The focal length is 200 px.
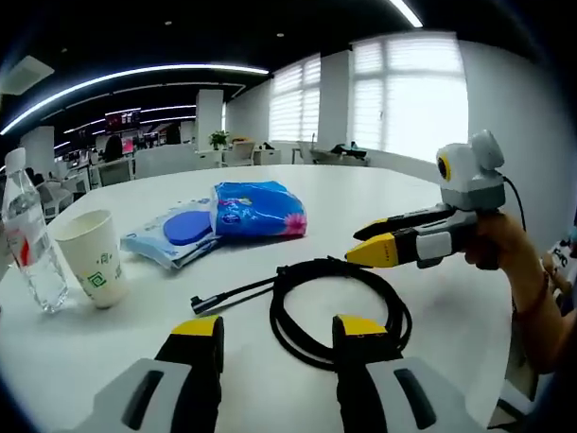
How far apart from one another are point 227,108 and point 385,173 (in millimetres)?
6489

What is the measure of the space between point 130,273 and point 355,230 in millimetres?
350

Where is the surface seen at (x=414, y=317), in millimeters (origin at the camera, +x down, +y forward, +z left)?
(96, 149, -124)

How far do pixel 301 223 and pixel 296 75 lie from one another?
4496mm

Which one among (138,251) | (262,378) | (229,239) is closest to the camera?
(262,378)

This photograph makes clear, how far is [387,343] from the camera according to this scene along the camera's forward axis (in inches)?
2.88

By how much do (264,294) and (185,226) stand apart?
0.567 ft

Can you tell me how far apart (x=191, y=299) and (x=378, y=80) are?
3004 mm

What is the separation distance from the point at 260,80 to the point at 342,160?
4168 millimetres

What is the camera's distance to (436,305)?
0.520ft

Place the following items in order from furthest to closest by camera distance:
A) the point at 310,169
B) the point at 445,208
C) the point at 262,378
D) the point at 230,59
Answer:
1. the point at 230,59
2. the point at 310,169
3. the point at 445,208
4. the point at 262,378

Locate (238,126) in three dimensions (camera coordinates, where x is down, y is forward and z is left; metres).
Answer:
(-2.856, 5.738, 1.541)

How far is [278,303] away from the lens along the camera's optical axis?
0.532 ft

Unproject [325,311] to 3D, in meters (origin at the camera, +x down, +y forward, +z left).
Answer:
(0.085, 0.165, -0.034)

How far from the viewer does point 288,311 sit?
164 millimetres

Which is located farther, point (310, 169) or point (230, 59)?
point (230, 59)

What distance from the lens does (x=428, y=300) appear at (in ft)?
0.555

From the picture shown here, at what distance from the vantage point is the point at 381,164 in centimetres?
229.6

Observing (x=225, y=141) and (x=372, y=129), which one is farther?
(x=225, y=141)

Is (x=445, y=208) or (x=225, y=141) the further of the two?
(x=225, y=141)

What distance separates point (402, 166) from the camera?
6.703 feet

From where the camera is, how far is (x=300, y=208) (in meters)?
0.297

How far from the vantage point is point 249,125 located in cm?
546.3
